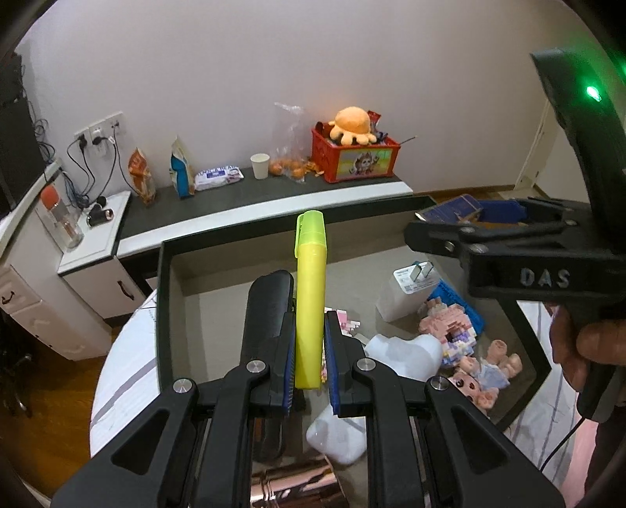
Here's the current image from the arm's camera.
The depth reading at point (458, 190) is 168.5 cm.
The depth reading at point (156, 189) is 86.7 cm.
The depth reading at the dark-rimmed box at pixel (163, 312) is 15.1 cm.
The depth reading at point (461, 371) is 13.7 cm.
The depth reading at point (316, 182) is 92.3 cm.
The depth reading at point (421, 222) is 12.3 cm.
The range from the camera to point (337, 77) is 79.9 cm.
